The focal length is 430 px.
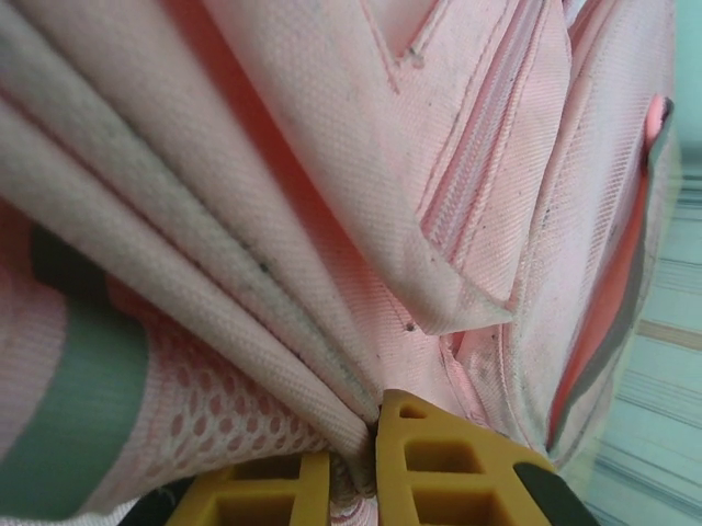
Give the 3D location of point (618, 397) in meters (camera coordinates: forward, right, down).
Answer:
(0.667, 0.428, 0.216)

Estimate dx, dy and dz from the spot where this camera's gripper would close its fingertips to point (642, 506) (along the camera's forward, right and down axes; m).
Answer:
(0.516, 0.425, 0.321)

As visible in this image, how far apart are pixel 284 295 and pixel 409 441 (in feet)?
0.109

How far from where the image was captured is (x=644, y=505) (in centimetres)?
60.8

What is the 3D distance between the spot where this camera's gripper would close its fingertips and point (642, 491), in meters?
0.738

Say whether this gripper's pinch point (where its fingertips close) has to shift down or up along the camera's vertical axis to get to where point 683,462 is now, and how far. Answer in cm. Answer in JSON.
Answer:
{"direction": "down", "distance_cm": 25.1}

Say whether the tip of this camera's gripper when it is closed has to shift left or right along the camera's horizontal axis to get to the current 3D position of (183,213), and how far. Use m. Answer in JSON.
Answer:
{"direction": "left", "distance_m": 0.019}

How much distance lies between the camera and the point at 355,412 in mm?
74

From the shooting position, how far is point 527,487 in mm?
57

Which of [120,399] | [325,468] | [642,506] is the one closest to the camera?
[120,399]

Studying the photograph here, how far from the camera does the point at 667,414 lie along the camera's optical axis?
24.56 inches

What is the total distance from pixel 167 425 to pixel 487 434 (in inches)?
2.03

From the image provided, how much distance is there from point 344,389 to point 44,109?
0.054 m

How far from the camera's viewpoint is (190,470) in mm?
51

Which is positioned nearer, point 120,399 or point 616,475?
point 120,399

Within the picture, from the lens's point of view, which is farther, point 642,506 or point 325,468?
point 642,506

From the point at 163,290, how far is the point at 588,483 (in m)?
0.804

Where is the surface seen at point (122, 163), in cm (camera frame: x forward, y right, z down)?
(4.3, -2.3, -1.0)

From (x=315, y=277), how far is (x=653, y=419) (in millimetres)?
769

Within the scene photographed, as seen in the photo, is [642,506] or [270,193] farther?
[642,506]

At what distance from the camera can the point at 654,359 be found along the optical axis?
655 millimetres

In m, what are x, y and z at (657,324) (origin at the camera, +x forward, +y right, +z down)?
(0.666, 0.490, 0.102)

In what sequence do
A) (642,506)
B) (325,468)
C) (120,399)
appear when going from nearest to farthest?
(120,399) < (325,468) < (642,506)

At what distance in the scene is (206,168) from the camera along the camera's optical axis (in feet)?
0.166

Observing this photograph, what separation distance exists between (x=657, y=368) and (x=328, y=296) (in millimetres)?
770

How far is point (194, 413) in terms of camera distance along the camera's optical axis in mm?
50

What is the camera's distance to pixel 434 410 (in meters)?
0.081
